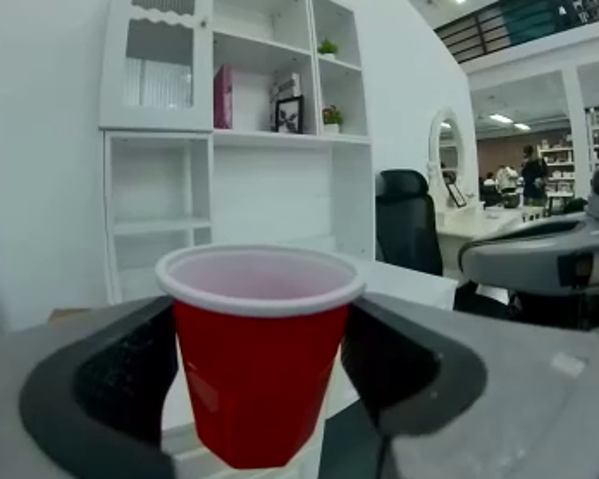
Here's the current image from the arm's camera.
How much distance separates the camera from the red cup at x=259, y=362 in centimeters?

9.8

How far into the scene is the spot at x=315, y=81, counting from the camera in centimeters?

79.9

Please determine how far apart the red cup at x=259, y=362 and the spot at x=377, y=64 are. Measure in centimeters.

168.6

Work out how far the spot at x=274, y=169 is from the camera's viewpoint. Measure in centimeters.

104.6

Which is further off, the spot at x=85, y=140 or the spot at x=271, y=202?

spot at x=271, y=202

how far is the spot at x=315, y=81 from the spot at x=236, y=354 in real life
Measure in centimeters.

92.0

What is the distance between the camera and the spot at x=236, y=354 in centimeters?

9.6

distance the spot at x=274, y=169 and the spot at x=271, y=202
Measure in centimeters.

13.8

